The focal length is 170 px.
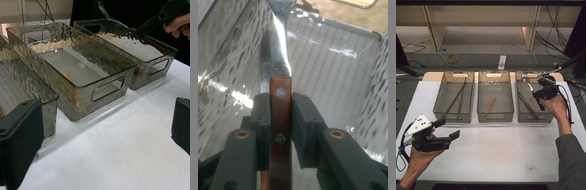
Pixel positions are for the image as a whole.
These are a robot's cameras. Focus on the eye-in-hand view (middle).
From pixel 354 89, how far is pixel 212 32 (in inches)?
6.89

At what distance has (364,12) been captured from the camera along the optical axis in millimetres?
230

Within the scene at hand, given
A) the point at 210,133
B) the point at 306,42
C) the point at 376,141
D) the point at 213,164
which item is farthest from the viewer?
the point at 306,42

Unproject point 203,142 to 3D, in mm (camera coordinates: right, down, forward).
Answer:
(-97, 53, 175)

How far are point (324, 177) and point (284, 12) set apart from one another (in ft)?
0.27

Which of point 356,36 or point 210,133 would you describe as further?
point 356,36

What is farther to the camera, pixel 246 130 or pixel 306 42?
pixel 306 42

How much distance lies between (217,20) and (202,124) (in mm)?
108

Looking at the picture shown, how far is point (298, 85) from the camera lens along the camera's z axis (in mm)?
217

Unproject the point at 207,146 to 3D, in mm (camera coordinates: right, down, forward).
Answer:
(-96, 58, 181)

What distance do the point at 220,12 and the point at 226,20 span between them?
0.059ft

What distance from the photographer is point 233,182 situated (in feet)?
0.14

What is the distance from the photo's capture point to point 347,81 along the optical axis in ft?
0.74

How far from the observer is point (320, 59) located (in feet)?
0.76

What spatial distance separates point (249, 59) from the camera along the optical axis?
0.695ft

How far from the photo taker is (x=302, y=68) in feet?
0.74

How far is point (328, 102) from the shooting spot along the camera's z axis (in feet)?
0.70

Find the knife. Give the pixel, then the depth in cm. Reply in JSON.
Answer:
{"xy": [279, 107], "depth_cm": 8.8}
